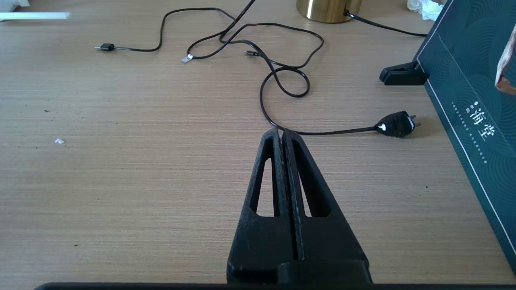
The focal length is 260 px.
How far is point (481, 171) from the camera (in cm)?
29.3
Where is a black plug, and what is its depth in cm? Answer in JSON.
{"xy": [396, 126], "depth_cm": 33.4}
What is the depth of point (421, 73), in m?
0.388
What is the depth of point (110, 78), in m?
0.401
